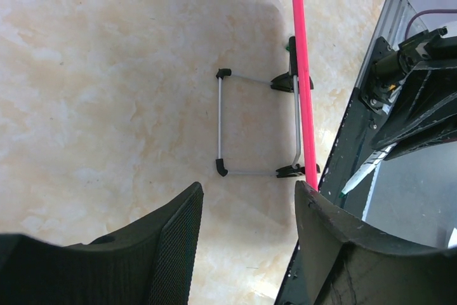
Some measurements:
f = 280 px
How far left or right of the fingertips is the marker seen at <377, 155>?
a. right 11.9 cm b. left 11.9 cm
Answer: a
How far to go forward till I'm level with the marker seen at <377, 155>?
a. 32.2 cm b. 65.1 cm c. 15.9 cm d. 7.9 cm
Answer: d
